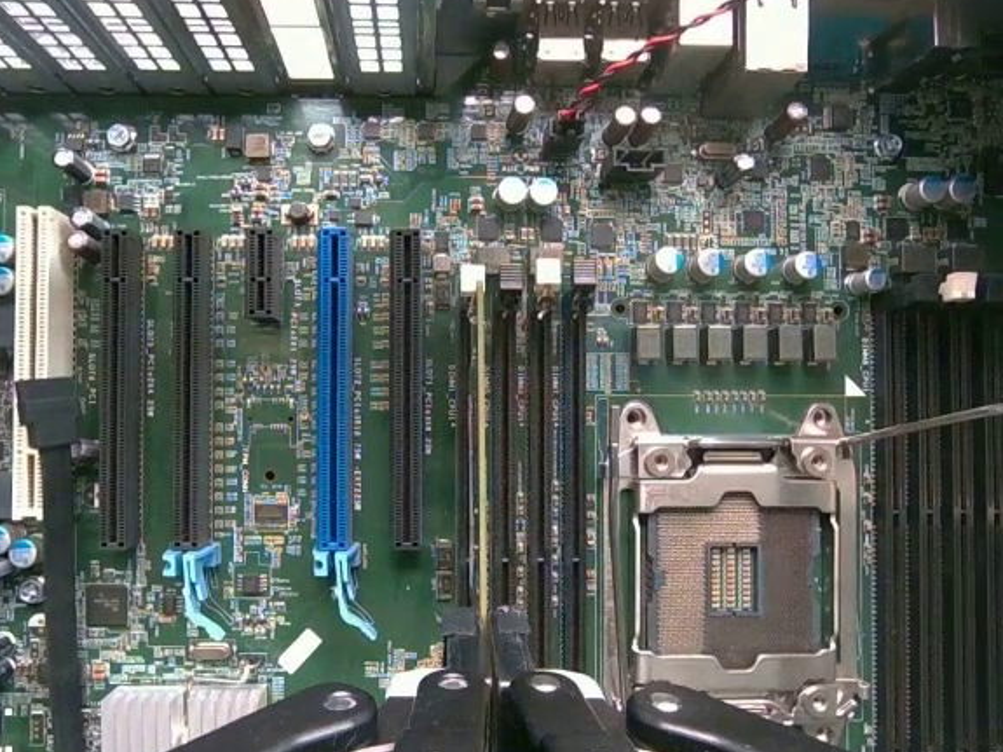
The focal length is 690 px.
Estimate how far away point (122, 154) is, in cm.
20.1
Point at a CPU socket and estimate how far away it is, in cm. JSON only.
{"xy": [733, 533], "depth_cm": 20.0}
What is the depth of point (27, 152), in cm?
20.0
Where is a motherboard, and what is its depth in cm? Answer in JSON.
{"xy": [412, 360], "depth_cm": 19.8}
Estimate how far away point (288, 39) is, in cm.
17.5
